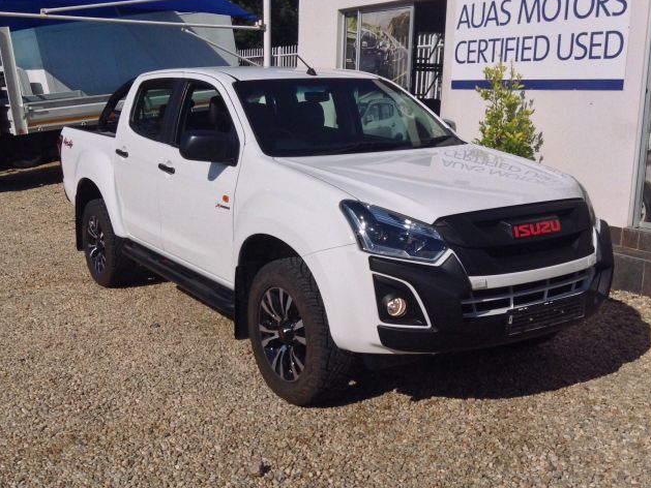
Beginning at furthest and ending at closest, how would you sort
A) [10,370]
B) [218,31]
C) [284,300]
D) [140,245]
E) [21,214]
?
[218,31] → [21,214] → [140,245] → [10,370] → [284,300]

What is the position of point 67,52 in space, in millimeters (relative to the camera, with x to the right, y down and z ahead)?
(-4623, -3444, 13887)

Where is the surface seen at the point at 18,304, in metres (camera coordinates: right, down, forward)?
(-2.49, 0.49, 6.28)

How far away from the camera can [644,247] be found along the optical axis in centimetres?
656

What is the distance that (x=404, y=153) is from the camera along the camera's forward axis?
15.6ft

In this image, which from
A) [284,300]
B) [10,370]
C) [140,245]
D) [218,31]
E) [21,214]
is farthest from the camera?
[218,31]

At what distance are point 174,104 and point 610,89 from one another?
376cm

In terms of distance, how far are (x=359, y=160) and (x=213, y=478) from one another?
1.93m

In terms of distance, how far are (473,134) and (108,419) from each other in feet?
17.5

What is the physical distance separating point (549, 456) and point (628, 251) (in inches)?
129

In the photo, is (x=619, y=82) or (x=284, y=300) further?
(x=619, y=82)

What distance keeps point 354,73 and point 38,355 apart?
2.90 m

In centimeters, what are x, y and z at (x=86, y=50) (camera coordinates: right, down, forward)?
(-439, -356, 1422)

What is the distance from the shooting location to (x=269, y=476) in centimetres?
360

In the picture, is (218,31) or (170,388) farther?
(218,31)

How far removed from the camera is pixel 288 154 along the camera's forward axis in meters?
4.52

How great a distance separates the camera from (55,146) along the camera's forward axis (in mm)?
13040

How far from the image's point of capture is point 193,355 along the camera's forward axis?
508 cm

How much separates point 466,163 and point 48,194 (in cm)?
932

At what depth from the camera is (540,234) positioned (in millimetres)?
3870

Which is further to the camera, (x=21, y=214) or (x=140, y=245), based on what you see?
(x=21, y=214)

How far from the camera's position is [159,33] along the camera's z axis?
50.2 feet

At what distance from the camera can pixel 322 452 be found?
3806mm
